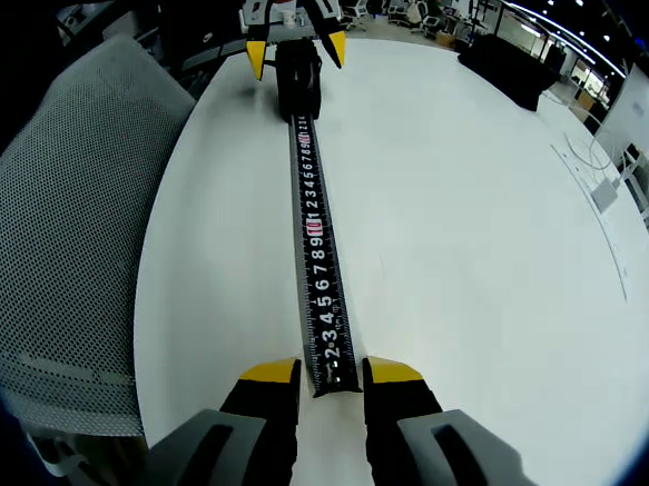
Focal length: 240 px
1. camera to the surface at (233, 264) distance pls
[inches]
6.2 in
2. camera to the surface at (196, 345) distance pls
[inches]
5.1 in
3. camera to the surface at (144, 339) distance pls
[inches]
5.1 in
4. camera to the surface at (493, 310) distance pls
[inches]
5.2 in
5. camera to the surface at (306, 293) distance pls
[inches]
5.4 in
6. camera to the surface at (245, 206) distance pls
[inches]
7.1 in
